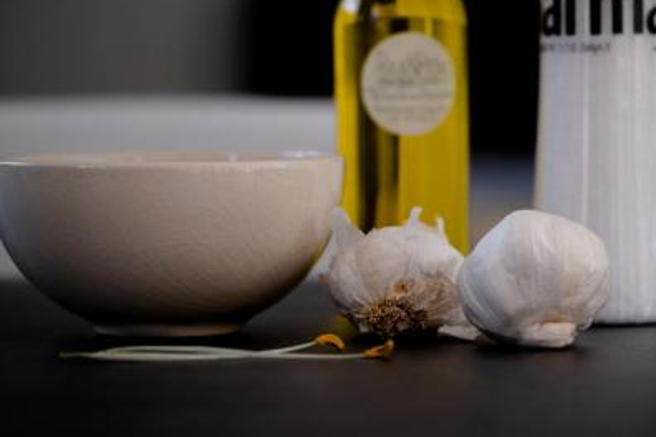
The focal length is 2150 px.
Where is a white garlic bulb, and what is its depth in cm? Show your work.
Location: (396, 278)
Endpoints: (335, 250), (476, 331)
Apparent size = sqrt((476 - 335)^2 + (331 - 250)^2) = 163 px
Physical size: about 5.9 cm
Depth = focal length * physical size / apparent size = 2150 * 5.9 / 163 = 77.8 cm
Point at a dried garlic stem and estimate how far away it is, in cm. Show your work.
Location: (232, 355)
Endpoints: (60, 355), (391, 348)
Apparent size = sqrt((391 - 60)^2 + (355 - 348)^2) = 331 px
Physical size: about 11.3 cm
Depth = focal length * physical size / apparent size = 2150 * 11.3 / 331 = 73.4 cm
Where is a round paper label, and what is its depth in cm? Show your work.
Location: (408, 83)
Endpoints: (406, 134), (410, 32)
Apparent size = sqrt((410 - 406)^2 + (134 - 32)^2) = 102 px
Physical size: about 4.3 cm
Depth = focal length * physical size / apparent size = 2150 * 4.3 / 102 = 90.6 cm
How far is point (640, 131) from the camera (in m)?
0.850
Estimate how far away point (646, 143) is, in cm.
85.1
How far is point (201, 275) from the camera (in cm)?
76.4
